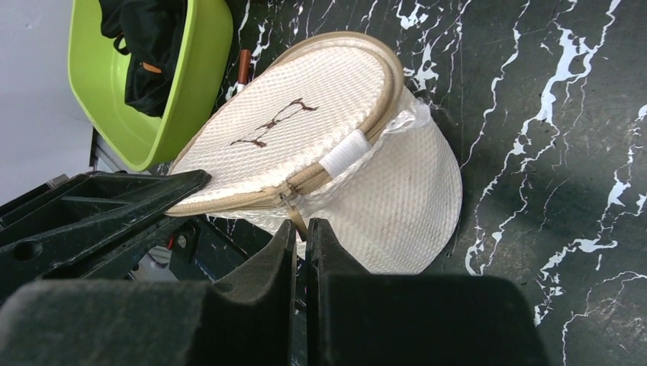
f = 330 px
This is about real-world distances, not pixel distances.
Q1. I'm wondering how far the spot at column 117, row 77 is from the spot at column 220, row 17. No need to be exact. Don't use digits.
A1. thirty-four centimetres

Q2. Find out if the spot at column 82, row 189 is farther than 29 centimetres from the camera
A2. no

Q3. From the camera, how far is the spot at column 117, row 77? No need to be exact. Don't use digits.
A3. sixty-one centimetres

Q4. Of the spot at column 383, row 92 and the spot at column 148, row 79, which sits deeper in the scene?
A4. the spot at column 148, row 79

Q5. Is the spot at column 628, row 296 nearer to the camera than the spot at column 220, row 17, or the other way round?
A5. the spot at column 628, row 296

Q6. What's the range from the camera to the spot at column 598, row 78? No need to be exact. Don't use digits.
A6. twenty-two centimetres

